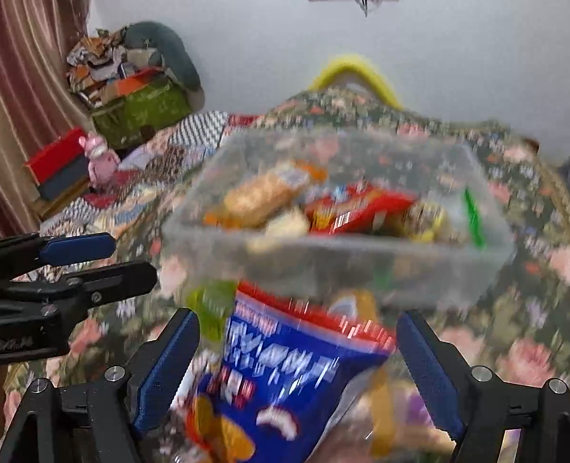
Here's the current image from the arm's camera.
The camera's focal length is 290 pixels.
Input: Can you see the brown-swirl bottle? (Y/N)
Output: N.
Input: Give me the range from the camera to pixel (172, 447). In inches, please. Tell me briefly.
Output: Roughly 5.8 inches.
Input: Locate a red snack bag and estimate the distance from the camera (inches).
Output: (357, 209), 8.3 inches
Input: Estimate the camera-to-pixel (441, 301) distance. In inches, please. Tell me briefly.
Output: 8.0 inches, roughly.
